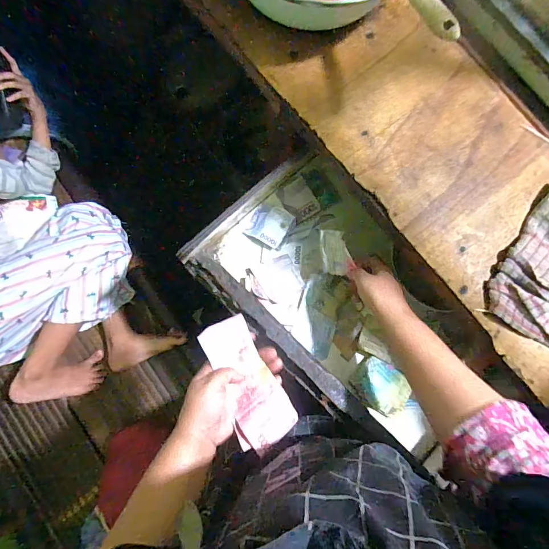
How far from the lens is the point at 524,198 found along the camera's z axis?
17.88 inches

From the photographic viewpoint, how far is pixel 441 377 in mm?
382

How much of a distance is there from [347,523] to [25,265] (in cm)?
75.3

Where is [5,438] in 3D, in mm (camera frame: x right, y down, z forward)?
(-642, 391, 869)

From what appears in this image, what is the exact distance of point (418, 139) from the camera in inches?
17.94

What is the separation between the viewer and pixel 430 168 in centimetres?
45.0

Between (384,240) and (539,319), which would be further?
(384,240)

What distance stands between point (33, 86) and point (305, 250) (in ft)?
2.483

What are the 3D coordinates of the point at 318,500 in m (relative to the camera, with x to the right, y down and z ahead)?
(0.029, 0.147, 0.236)

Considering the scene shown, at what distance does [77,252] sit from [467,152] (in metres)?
0.718

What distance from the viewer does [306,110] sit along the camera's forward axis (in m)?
0.451

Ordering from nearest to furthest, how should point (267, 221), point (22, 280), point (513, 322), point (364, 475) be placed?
1. point (364, 475)
2. point (513, 322)
3. point (267, 221)
4. point (22, 280)

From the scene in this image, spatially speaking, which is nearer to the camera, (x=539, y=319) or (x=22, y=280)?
(x=539, y=319)

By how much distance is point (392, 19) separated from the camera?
47.1 centimetres

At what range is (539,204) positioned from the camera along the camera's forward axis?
44.4cm

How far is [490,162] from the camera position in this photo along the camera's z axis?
456mm

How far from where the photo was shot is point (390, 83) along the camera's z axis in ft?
1.544

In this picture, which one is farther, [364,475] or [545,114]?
[545,114]

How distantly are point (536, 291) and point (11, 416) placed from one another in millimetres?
1087

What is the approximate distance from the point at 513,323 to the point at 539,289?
0.049 metres

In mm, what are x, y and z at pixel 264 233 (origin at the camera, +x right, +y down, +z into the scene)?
(-16, -64, 567)

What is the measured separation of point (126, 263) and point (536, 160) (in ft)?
2.532

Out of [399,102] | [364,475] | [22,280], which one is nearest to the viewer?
[364,475]
